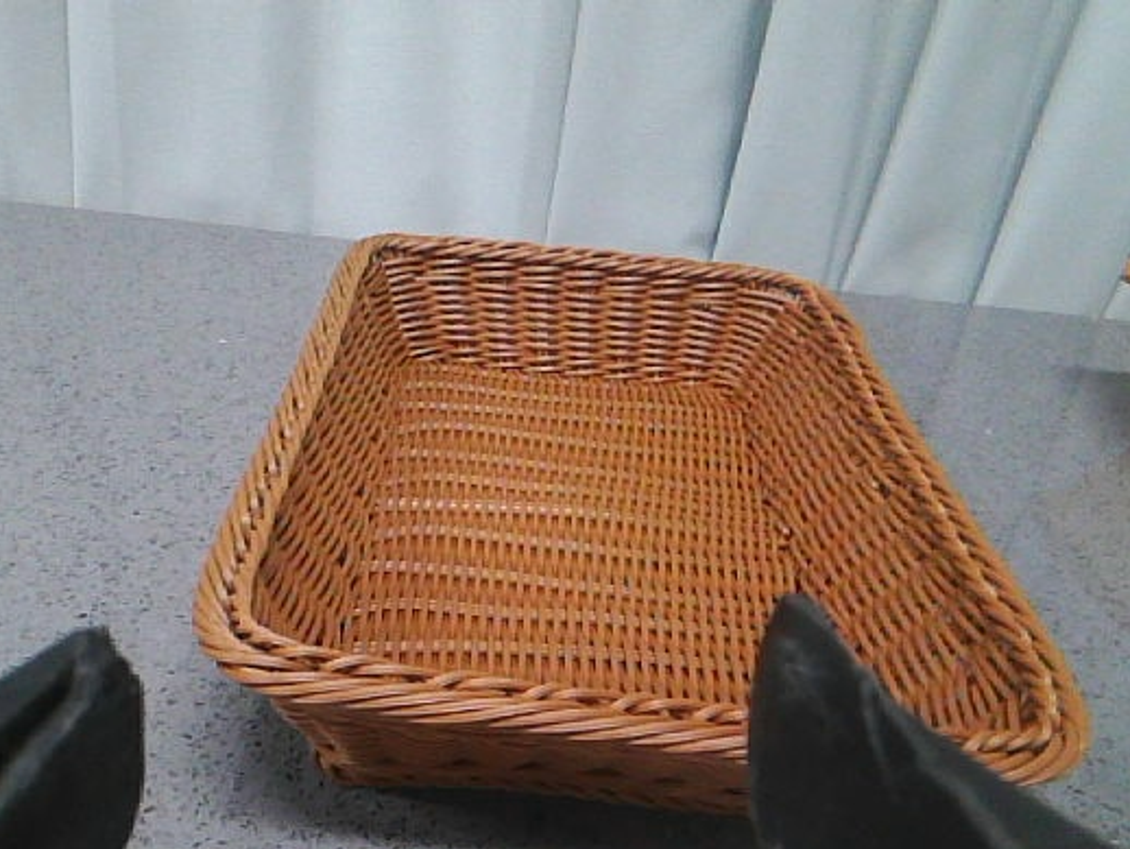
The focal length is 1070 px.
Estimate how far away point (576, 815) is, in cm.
32.1
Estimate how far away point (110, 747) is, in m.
0.099
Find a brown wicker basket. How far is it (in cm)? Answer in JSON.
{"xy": [542, 485], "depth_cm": 45.9}
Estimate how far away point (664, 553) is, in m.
0.424
